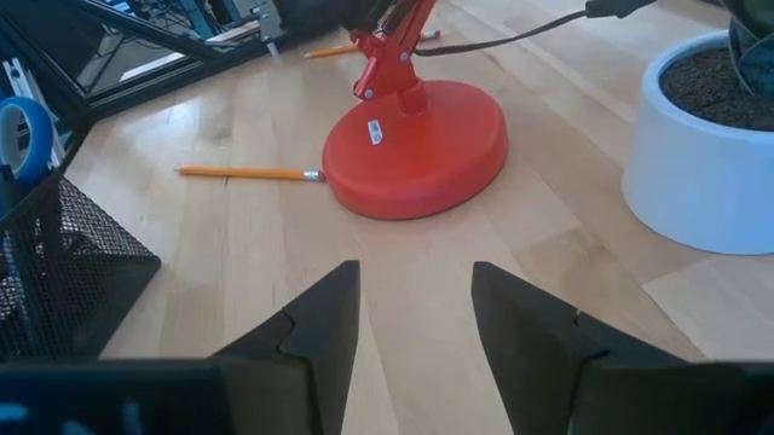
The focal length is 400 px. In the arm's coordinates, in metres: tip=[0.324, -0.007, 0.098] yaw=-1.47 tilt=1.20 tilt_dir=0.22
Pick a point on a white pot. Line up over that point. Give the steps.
White pot: pixel (708, 145)
Going straight down, the gripper lands at: (476, 424)
Gap right in the picture: about 0.121 m
Gap up in the picture: about 0.079 m
Picture right, in the arm's axes = (cos(yaw), sin(yaw)) = (cos(-1.47), sin(-1.47)) = (0.101, -0.995)
Picture up, in the arm's axes = (-sin(yaw), cos(yaw)) = (0.995, 0.101)
Move = gap right * picture right + gap up * picture up = 0.121 * (0.101, -0.995) + 0.079 * (0.995, 0.101) = (0.091, -0.112) m
Goal = tip + move = (0.324, -0.007) + (0.091, -0.112) = (0.415, -0.119) m
Length of the move = sqrt(0.091^2 + (-0.112)^2) = 0.144 m
Lined up before the move (within 0.02 m)? 0.144 >= 0.02, so no
